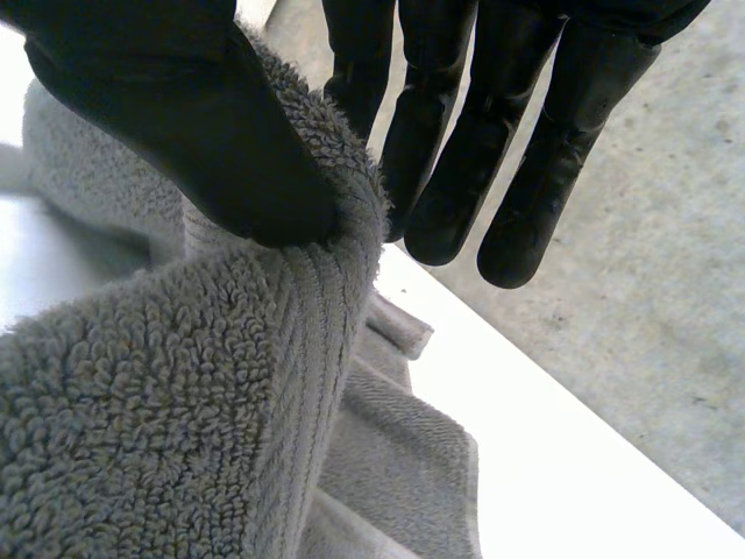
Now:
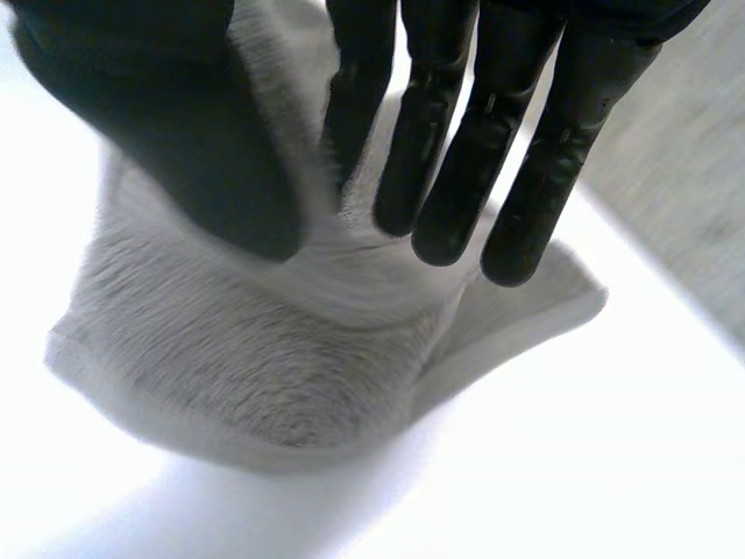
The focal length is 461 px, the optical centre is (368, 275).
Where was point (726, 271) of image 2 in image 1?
[580, 333]
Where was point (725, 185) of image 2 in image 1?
[567, 271]
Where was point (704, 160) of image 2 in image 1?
[551, 253]
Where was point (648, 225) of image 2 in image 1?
[521, 303]
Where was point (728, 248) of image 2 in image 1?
[577, 316]
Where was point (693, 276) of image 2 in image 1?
[558, 339]
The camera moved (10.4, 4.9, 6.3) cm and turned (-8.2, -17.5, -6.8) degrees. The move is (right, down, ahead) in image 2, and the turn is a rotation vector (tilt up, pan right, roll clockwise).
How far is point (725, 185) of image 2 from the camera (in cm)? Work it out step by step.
Same point in image 1: (567, 271)
Lens distortion: small
With the camera's turn undone = (567, 271) rotated by (8.2, 17.5, 6.8) degrees = (773, 235)
Parallax in y = 235 - 185 = 50 px
Pixels from centre = 235 - 275 = -40 px
Depth = (focal length * move down - pixels from centre * move ahead) / parallax = (461 * 4.9 - (-40) * 6.3) / 50 = (2258.9 - (-252)) / 50 = 2510.9 / 50 = 50.2 cm
